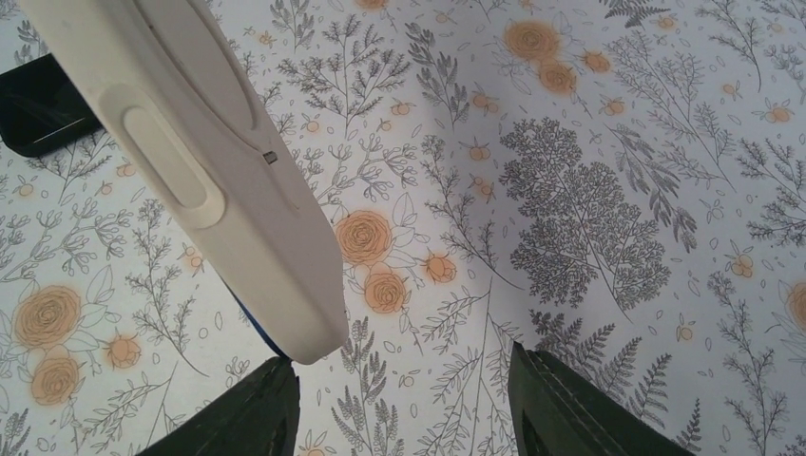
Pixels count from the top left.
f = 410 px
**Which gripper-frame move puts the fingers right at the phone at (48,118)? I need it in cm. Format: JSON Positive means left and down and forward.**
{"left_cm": 26.3, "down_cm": -2.1, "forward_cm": 21.8}

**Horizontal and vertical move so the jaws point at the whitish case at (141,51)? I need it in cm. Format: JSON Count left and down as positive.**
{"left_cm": 4.7, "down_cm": -7.0}

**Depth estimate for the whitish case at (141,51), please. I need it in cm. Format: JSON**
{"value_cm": 6.8}

